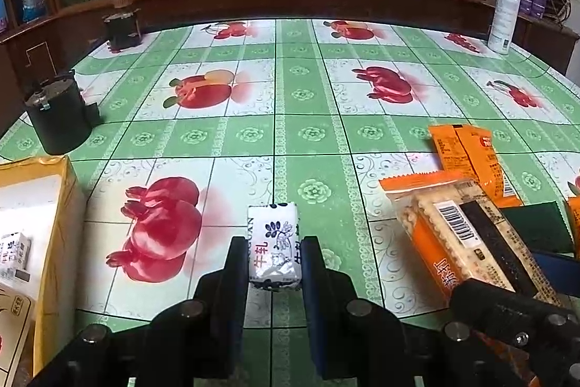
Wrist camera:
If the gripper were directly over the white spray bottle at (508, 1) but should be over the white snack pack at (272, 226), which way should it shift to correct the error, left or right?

left

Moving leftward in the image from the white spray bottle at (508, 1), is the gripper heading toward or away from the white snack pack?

toward

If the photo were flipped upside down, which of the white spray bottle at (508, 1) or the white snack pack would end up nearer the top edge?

the white snack pack

